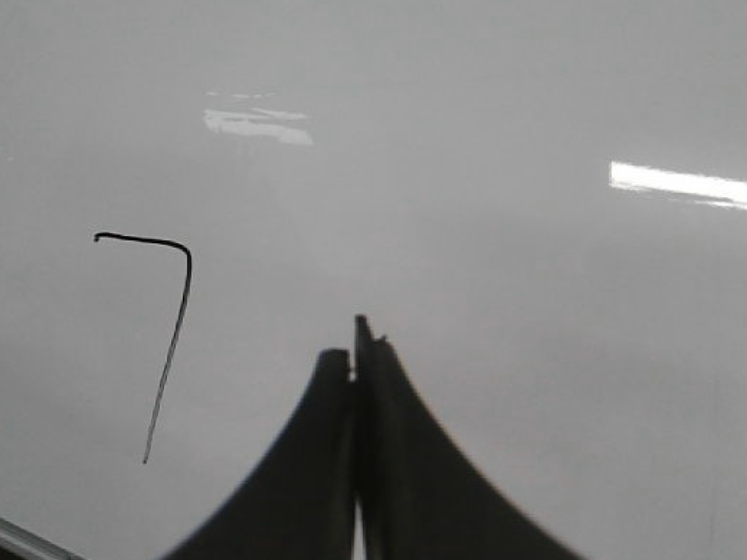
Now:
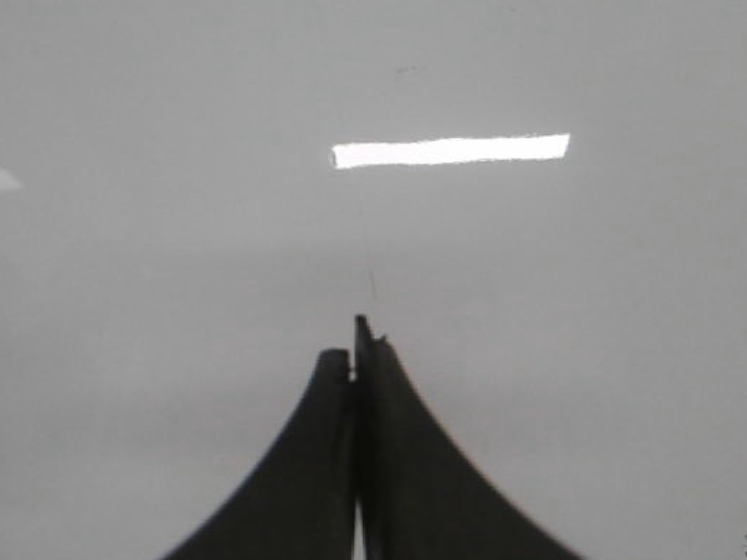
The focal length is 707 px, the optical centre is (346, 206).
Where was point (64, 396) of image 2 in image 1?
hidden
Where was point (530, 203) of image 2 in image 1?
out of view
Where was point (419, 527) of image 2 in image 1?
on the gripper
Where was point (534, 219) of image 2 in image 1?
out of view
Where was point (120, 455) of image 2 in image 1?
out of view
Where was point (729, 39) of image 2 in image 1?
out of view
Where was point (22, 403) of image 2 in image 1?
hidden
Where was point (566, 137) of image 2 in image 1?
out of view
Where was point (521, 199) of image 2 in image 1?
out of view
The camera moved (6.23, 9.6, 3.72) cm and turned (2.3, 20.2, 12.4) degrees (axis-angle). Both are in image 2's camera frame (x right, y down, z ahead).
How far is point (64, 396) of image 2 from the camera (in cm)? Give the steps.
Same point in image 1: hidden, so can't triangulate
Estimated depth ≈ 31.3 cm
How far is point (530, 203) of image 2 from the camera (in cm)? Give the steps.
Same point in image 1: out of view, so can't triangulate
Estimated depth ≈ 30.6 cm
